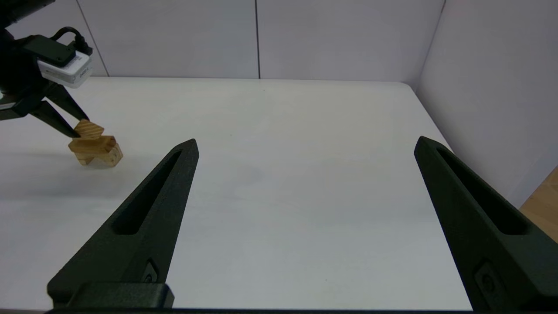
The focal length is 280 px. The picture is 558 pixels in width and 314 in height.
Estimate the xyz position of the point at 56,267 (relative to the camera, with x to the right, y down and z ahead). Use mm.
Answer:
(-240, 117, 302)

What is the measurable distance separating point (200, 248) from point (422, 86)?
1.925 ft

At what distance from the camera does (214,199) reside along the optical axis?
0.38m

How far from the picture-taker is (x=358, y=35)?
603 millimetres

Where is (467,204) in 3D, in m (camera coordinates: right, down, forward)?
(0.058, 0.014, 0.086)

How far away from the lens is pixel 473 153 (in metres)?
0.43

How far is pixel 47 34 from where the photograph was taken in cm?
63.1

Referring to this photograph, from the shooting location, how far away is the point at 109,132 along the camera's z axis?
0.51 m

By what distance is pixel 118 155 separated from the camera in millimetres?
437

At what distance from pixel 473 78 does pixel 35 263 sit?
2.107ft

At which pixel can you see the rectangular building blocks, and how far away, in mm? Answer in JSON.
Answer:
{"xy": [92, 143], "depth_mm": 405}

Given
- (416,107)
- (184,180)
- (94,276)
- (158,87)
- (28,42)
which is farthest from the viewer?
(158,87)

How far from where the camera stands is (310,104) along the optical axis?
589 mm

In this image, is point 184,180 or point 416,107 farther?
point 416,107

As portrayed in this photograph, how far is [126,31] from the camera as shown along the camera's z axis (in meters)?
0.62

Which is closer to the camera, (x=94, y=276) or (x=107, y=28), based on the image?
(x=94, y=276)

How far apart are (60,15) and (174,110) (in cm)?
33.9

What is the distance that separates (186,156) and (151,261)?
4.3 centimetres
